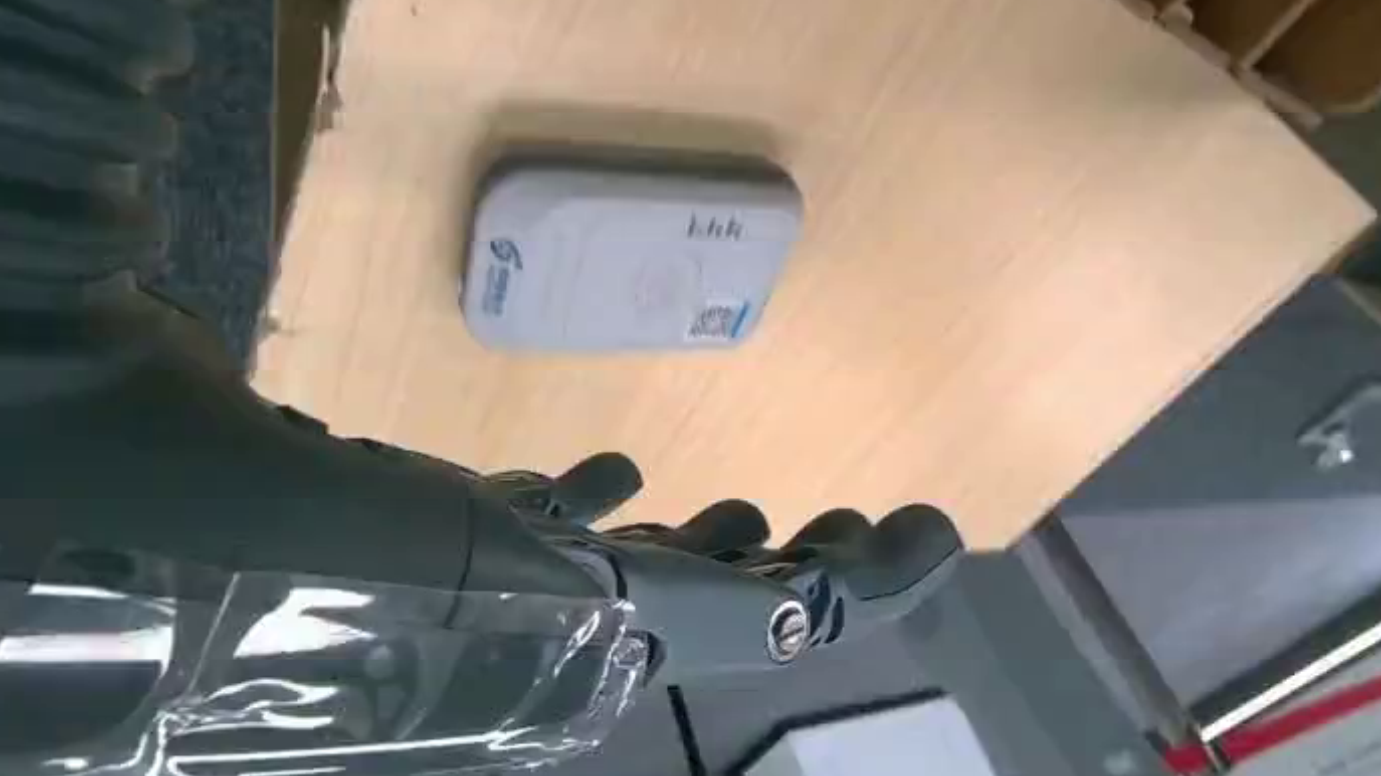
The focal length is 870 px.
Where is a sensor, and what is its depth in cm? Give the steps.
Position in the image: (630, 254)
Opposite edges: (467, 243), (786, 259)
Size in pixels = √((786 - 467)² + (259 - 243)²) = 319 px
Real size ≈ 12.6 cm
Distance from the camera = focal length · real size / size in pixels = 870 · 12.6 / 319 = 34.4 cm
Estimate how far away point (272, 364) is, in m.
0.33
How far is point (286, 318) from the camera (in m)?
0.32
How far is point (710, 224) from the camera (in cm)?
33.2
